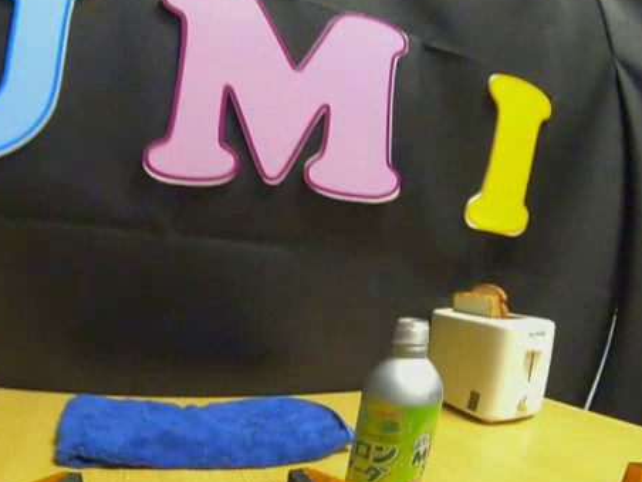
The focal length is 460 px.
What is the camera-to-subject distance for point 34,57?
43.7 cm

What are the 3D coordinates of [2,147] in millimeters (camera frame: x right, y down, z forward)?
(-375, -140, 436)

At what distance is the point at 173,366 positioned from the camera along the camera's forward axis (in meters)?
0.584

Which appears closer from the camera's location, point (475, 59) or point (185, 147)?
point (185, 147)

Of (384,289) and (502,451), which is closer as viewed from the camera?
(502,451)

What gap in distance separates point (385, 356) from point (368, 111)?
0.440 m

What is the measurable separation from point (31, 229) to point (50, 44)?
10.94 inches

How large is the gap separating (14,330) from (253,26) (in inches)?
22.99

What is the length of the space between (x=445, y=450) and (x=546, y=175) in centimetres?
61.6

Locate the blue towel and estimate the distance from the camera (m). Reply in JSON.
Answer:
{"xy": [200, 431], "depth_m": 0.456}

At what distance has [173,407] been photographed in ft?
1.708

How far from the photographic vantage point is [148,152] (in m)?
0.529

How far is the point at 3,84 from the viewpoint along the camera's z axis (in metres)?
0.423

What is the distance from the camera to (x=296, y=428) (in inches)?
20.06

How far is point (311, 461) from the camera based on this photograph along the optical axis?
46.2 cm

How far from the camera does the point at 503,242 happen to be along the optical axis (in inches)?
31.33

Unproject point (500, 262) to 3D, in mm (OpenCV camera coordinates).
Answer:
(340, 38, 798)

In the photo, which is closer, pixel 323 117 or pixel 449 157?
pixel 323 117
